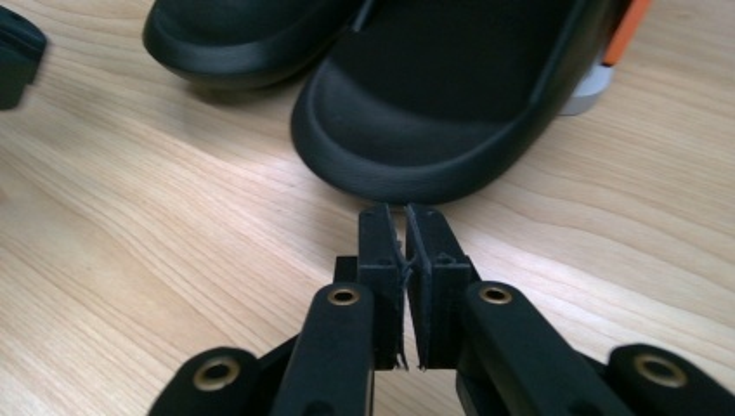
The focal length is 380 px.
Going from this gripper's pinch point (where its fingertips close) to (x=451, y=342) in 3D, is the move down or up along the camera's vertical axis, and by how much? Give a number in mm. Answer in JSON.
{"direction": "down", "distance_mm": 20}

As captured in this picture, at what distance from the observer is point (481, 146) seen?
0.131m

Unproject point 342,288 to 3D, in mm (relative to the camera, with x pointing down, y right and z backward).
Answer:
(15, -4, -68)

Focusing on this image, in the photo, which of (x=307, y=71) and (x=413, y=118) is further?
(x=307, y=71)

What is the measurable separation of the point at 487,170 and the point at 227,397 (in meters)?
0.109

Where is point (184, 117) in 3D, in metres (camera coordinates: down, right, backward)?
(-0.046, -0.092, -0.189)

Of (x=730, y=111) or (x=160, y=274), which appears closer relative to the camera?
(x=160, y=274)

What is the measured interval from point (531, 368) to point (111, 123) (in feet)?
0.693

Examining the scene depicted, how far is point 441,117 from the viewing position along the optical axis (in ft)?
0.463

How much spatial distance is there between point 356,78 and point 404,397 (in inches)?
4.80

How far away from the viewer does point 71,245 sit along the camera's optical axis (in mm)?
152

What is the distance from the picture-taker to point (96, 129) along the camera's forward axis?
18.5 centimetres

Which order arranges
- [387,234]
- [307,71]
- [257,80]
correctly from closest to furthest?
[387,234], [257,80], [307,71]

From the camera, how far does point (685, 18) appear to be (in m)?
0.232

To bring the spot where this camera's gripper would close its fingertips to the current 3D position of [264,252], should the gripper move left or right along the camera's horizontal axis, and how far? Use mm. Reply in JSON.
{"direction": "left", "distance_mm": 50}

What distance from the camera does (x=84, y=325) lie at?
0.135 meters

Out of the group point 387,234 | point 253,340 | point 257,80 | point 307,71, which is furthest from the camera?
point 307,71

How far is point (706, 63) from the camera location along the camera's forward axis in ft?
0.688

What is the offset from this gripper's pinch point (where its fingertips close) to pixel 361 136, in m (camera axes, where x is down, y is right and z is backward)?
(-0.033, -0.011, -0.029)

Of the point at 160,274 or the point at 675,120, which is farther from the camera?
the point at 675,120

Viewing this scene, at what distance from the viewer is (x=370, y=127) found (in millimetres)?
143

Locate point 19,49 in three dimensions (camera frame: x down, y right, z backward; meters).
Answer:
(-0.056, -0.123, -0.133)

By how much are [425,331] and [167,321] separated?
0.346 ft

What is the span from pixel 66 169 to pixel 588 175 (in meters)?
0.238

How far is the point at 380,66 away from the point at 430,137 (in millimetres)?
44

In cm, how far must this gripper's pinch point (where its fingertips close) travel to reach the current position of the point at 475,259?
5.1

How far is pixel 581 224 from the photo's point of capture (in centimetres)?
15.6
